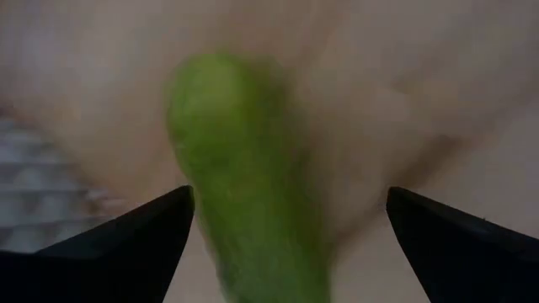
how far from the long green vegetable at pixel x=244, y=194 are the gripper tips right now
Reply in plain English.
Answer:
The separation between the fingertips and the long green vegetable at pixel x=244, y=194 measures 21 mm.
